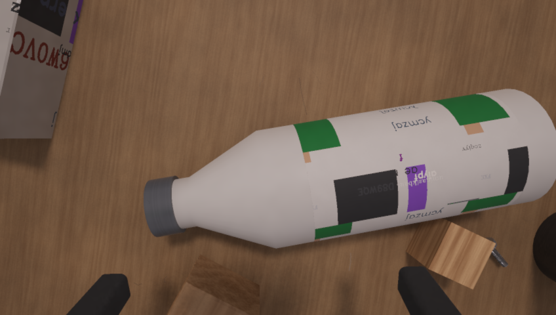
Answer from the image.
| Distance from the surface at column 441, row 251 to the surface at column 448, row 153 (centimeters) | 6.7 |
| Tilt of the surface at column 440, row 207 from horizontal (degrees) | 39 |
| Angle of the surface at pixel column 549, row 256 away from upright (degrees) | 6 |
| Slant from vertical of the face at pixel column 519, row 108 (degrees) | 50 |
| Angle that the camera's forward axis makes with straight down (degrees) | 5 |
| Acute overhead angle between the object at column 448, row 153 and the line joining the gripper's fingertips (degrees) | 8 |
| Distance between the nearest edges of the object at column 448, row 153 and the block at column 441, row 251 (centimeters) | 0.6 |
